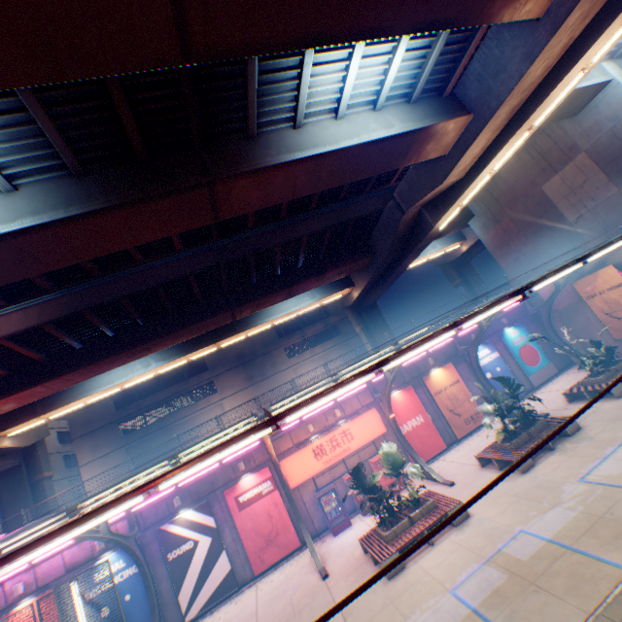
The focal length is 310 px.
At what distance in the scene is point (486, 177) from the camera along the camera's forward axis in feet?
52.2

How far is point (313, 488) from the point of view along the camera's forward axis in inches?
699

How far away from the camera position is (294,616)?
11.5 meters

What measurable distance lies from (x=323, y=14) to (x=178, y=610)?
77.0 ft

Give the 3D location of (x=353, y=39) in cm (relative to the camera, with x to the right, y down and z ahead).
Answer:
(106, -683, 782)

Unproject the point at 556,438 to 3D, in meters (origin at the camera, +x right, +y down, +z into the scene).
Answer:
(11.30, 5.88, 14.32)

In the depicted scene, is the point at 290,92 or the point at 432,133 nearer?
the point at 290,92

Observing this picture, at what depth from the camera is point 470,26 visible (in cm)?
914

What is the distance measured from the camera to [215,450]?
5.44 metres

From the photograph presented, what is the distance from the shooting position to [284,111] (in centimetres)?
1066

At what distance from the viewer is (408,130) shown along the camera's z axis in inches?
477

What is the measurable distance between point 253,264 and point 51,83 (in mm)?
13228

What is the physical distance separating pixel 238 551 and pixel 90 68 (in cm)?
1993

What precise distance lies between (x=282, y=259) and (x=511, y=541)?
56.6 feet

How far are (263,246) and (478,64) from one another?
492 inches

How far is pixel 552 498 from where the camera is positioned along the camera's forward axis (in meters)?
10.6

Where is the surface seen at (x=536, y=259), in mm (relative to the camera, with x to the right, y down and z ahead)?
(16859, -3879, 23203)

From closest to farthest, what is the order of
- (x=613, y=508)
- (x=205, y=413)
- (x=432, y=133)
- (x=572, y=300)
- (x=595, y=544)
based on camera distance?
(x=595, y=544) < (x=613, y=508) < (x=432, y=133) < (x=572, y=300) < (x=205, y=413)

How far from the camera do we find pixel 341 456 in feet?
60.2

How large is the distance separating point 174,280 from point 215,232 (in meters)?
3.99

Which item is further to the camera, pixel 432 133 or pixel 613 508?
pixel 432 133

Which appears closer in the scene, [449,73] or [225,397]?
[449,73]

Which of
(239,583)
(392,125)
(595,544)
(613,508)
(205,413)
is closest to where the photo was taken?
(595,544)
